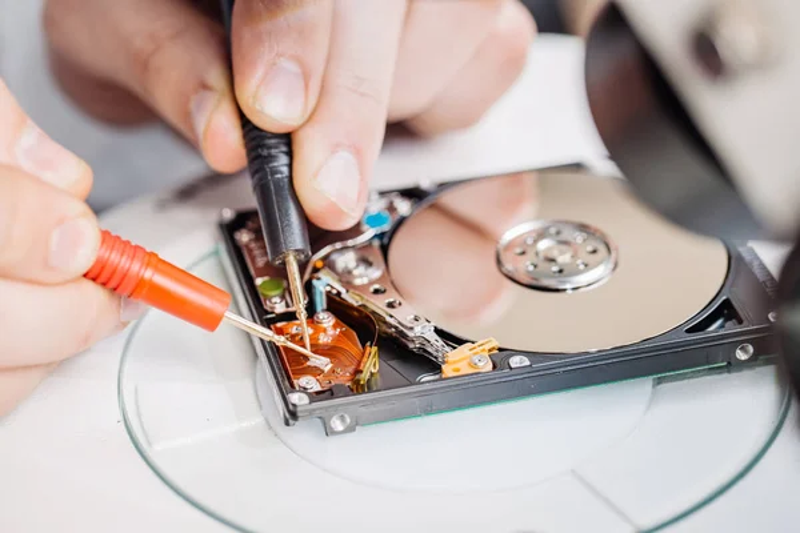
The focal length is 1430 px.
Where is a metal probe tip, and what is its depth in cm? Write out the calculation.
Pixel: (275, 339)
Opposite edges: (226, 315), (330, 365)
Apparent span = √((330 − 226)² + (365 − 315)²) = 115 px
Physical span ≈ 2.1 cm
Distance = focal length × physical span ÷ apparent span = 1430 × 2.1 ÷ 115 = 26.1 cm
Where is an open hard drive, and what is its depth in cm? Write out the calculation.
Pixel: (496, 300)
Opposite edges: (244, 312), (772, 280)
Apparent span = √((772 − 244)² + (312 − 280)²) = 529 px
Physical span ≈ 9.9 cm
Distance = focal length × physical span ÷ apparent span = 1430 × 9.9 ÷ 529 = 26.8 cm
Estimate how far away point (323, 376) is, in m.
0.248
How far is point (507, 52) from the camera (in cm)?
34.0
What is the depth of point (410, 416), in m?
0.245
